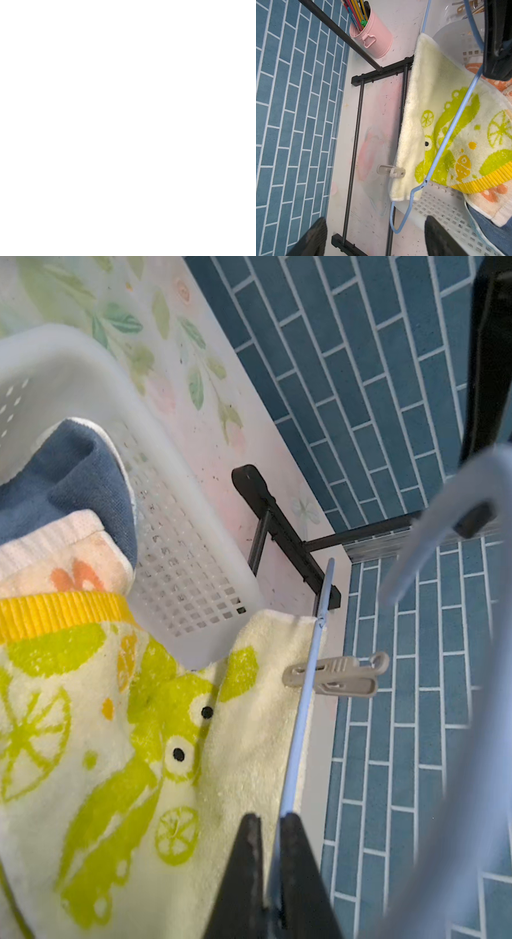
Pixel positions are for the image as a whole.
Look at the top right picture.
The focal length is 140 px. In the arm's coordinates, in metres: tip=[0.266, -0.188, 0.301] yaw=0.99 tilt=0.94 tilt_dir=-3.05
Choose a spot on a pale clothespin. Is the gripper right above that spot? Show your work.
Pale clothespin: at (391, 172)
Spot straight below the gripper: (455, 187)
Offset right in the image ≈ -0.074 m
Offset up in the image ≈ 0.025 m
Image right, in the arm's axes = (cos(yaw), sin(yaw)) = (cos(0.99), sin(0.99)) = (0.549, 0.836)
Image up, in the arm's axes = (-sin(yaw), cos(yaw)) = (-0.836, 0.549)
Move = offset right × image right + offset up × image up = -0.074 × (0.549, 0.836) + 0.025 × (-0.836, 0.549) = (-0.062, -0.048) m
New position = tip + move = (0.266, -0.188) + (-0.062, -0.048) = (0.204, -0.236) m
Distance to move = √((-0.062)² + (-0.048)²) = 0.078 m
Lined up (within 0.02 m)? 0.078 ≥ 0.02, so no
